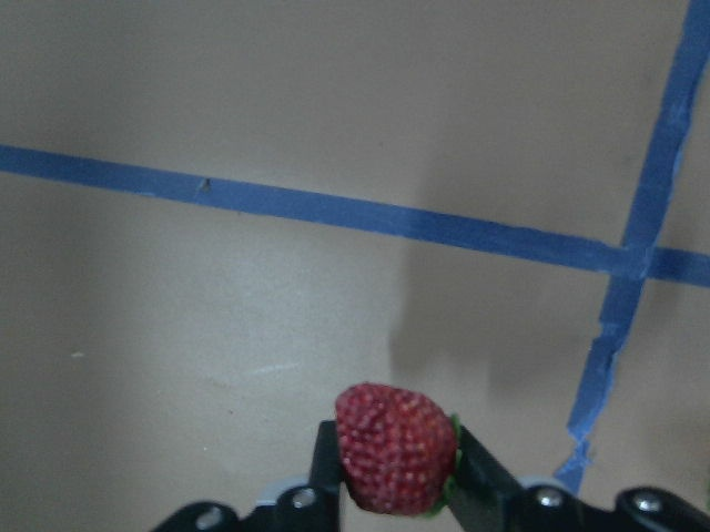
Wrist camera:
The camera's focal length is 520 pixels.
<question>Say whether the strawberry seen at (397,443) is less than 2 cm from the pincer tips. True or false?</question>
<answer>false</answer>
